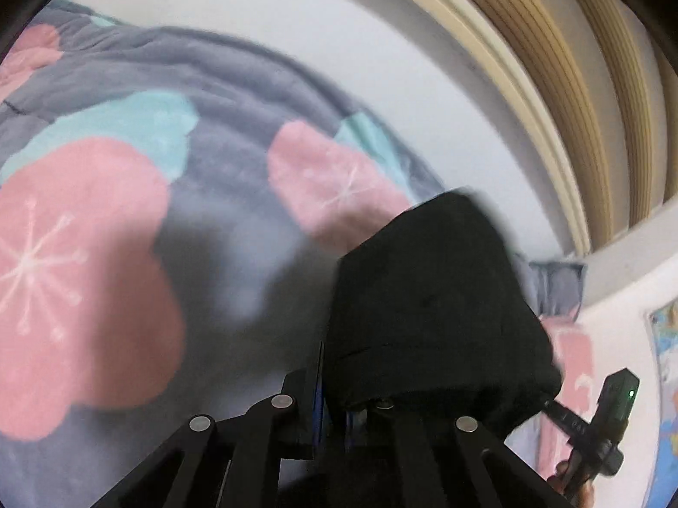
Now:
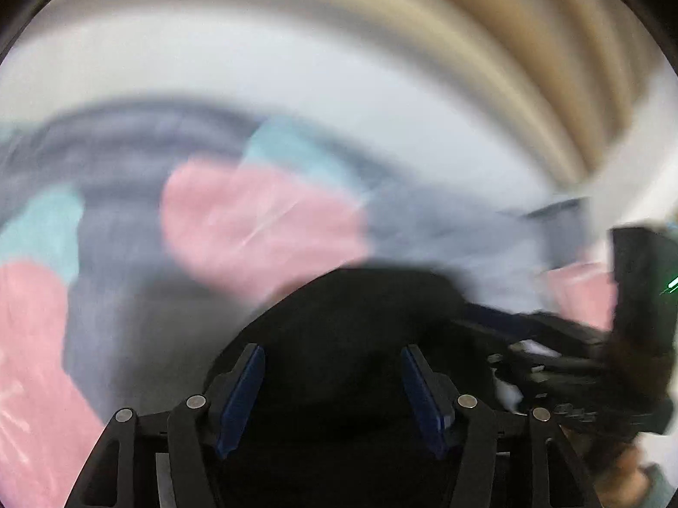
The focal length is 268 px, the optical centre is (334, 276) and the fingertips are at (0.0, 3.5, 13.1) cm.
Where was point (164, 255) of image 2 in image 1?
[267, 187]
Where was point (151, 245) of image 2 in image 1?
[257, 175]
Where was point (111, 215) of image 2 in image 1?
[225, 138]
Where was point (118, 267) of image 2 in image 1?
[225, 182]
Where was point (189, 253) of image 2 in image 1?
[288, 194]
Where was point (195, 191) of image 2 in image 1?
[301, 146]
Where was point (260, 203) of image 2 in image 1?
[346, 176]
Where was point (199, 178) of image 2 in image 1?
[306, 137]
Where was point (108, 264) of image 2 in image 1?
[215, 176]
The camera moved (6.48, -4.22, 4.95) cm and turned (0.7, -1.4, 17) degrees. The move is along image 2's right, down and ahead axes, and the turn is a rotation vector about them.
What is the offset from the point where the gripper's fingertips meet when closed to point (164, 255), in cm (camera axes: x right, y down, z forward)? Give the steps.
Match in image 1: (267, 187)
Lens distortion: too large to triangulate
Estimated depth ≈ 19.2 cm
Right of the camera ≈ -14.3 cm
Down from the camera ≈ -1.8 cm
From the fingertips = (right, down, depth) − fingertips = (-14.3, -1.8, 19.2) − (0.0, 3.5, 13.1) = (-14.3, -5.3, 6.1) cm
Is that point where the fingertips would close? no
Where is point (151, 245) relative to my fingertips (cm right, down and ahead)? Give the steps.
Match in image 1: (257, 175)
Lens distortion: too large to triangulate
Estimated depth ≈ 18.9 cm
Right of the camera ≈ -15.7 cm
Down from the camera ≈ -2.6 cm
From the fingertips = (right, down, depth) − fingertips = (-15.7, -2.6, 18.9) − (0.0, 3.5, 13.1) = (-15.7, -6.1, 5.8) cm
Is that point where the fingertips would close? no
